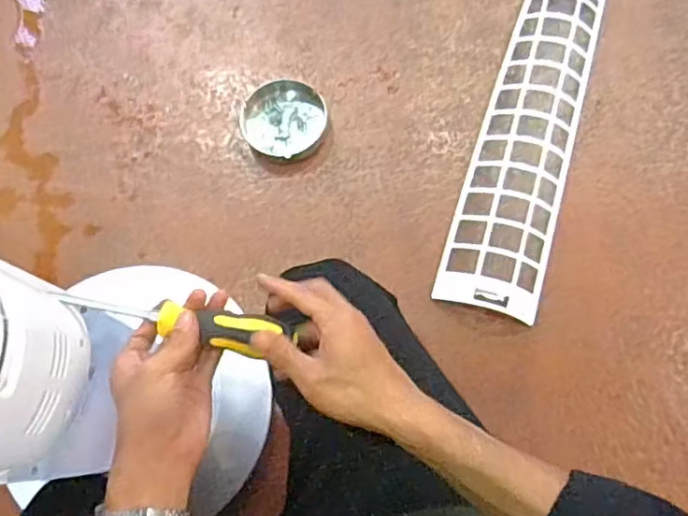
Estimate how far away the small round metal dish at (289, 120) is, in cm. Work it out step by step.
Edge pixels: (239, 120), (329, 120)
Real size across the line of sight: about 13.1 cm
Apparent size = 329 - 239 = 90 px
Focal length: about 610 px
Depth = focal length * real size / apparent size = 610 * 13.1 / 90 = 88.8 cm
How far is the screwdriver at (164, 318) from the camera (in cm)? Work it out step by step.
Edge pixels: (52, 294), (298, 333)
Real size across the line of sight: about 19.3 cm
Apparent size = sqrt((298 - 52)^2 + (333 - 294)^2) = 249 px
Depth = focal length * real size / apparent size = 610 * 19.3 / 249 = 47.3 cm
